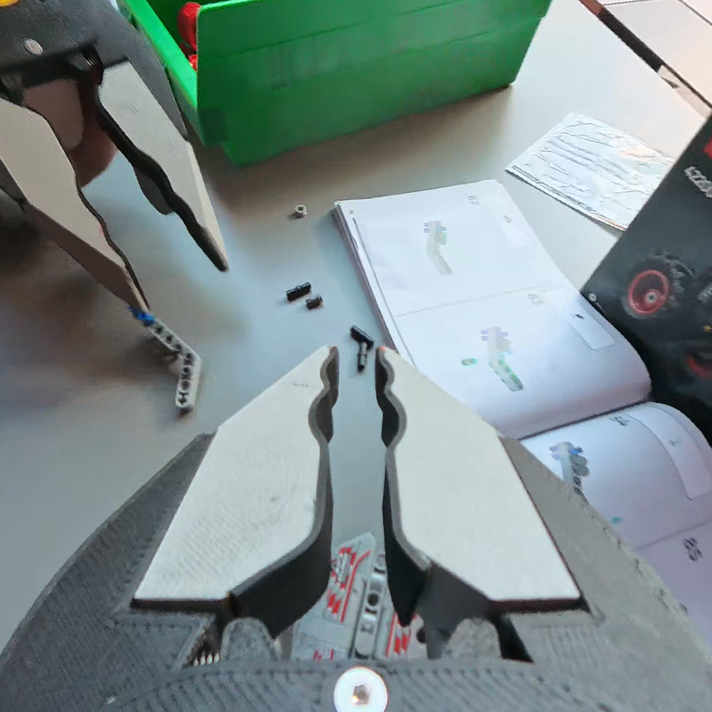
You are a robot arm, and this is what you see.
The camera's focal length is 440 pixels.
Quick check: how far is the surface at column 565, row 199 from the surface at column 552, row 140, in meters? 0.070 m
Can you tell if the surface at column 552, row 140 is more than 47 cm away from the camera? nope
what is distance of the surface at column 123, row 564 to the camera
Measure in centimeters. 6.6 cm
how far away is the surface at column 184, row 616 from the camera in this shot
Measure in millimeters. 59 mm
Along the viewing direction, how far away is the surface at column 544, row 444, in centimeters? 22.0 cm
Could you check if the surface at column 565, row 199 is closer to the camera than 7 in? nope
